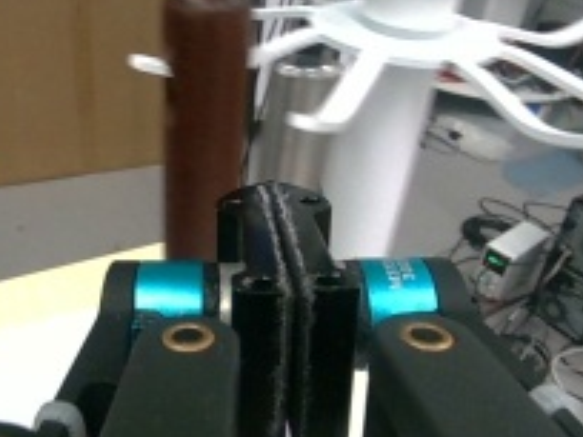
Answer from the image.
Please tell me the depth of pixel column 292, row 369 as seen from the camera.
That's 83 millimetres.
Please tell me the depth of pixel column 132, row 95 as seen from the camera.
That's 1965 millimetres.
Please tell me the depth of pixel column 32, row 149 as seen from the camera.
That's 1884 millimetres.
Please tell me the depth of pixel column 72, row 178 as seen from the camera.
That's 1986 millimetres.
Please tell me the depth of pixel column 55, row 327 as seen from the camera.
That's 600 millimetres.
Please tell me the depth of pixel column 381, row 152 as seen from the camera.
That's 152 millimetres.
